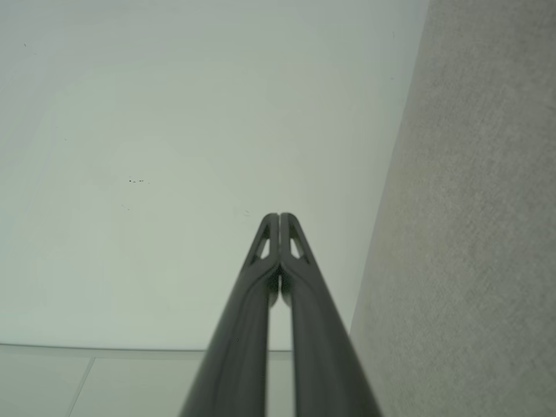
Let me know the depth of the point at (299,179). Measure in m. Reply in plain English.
The point at (299,179) has a depth from the camera of 0.626 meters.
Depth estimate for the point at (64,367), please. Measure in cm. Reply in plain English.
Looking through the camera, the point at (64,367) is about 83.2 centimeters away.
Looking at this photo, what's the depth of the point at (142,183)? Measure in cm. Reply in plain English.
The camera sees the point at (142,183) at a depth of 63.4 centimeters.
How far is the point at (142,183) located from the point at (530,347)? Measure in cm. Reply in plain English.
The distance of the point at (142,183) from the point at (530,347) is about 67.3 centimeters.
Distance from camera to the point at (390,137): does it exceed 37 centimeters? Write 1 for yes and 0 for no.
1
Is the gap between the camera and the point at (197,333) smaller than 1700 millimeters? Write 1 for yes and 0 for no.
1
